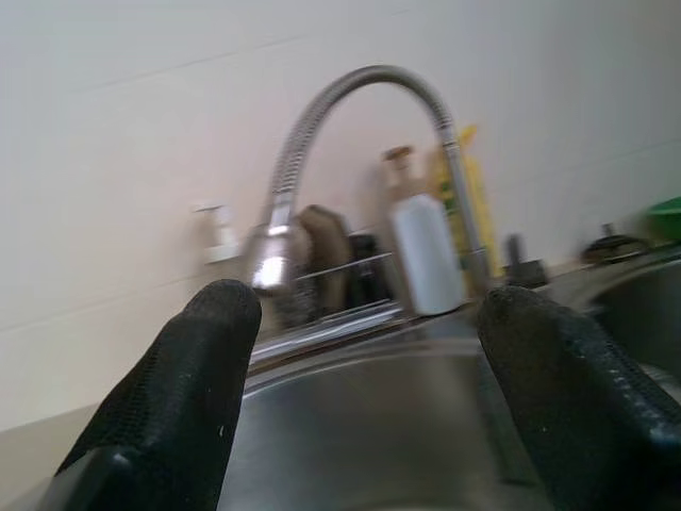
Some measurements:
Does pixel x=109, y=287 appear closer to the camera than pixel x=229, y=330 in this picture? no
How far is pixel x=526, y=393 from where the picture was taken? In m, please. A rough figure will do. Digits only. 0.08
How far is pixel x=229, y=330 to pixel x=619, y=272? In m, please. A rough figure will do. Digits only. 0.52
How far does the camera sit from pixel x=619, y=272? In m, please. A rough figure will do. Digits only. 0.48
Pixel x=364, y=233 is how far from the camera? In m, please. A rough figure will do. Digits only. 0.53
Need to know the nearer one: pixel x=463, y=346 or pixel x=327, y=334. pixel x=463, y=346
